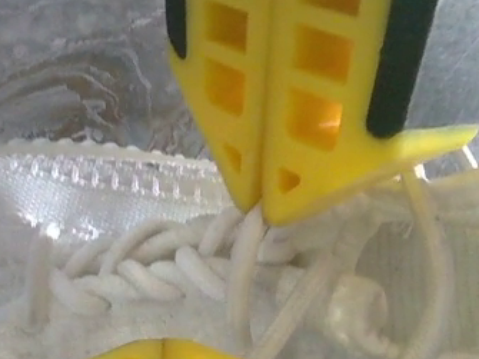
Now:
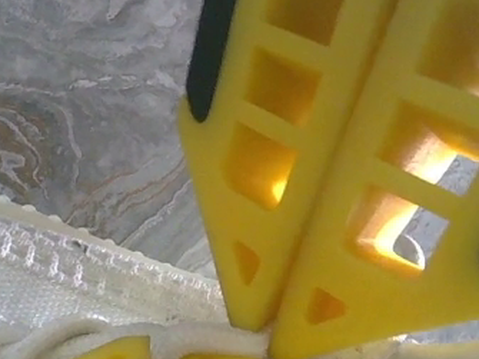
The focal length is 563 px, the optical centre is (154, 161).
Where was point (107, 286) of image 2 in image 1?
[181, 191]
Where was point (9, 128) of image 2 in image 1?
[86, 79]
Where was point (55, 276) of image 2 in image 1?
[137, 192]
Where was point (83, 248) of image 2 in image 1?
[156, 166]
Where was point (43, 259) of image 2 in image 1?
[126, 181]
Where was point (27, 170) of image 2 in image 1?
[109, 111]
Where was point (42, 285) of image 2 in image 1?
[128, 200]
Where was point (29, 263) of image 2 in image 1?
[115, 187]
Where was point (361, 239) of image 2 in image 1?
[310, 124]
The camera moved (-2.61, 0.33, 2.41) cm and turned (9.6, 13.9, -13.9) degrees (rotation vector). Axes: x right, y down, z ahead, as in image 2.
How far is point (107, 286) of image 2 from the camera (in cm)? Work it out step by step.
Match in image 1: (181, 191)
Lens distortion: small
With the camera's turn undone = (181, 191) rotated by (-9.6, -13.9, 13.9) degrees = (23, 277)
Disparity in x = 23 − 107 = -84 px
Pixels from centre = 23 − 154 = -131 px
Depth = (focal length × move right − pixels from centre × move ahead) ÷ disparity = (563 × (-2.61) − (-131) × 2.41) ÷ (-84) = (-1469.43 − (-315.71)) ÷ (-84) = -1153.72 ÷ (-84) = 13.7 cm
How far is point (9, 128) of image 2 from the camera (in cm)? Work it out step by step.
Match in image 1: (86, 79)
Lens distortion: small
With the camera's turn undone = (86, 79) rotated by (-9.6, -13.9, 13.9) degrees = (-45, 140)
Disparity in x = -45 − 9 = -54 px
Pixels from centre = -45 − 154 = -199 px
Depth = (focal length × move right − pixels from centre × move ahead) ÷ disparity = (563 × (-2.61) − (-199) × 2.41) ÷ (-54) = (-1469.43 − (-479.59)) ÷ (-54) = -989.84 ÷ (-54) = 18.3 cm
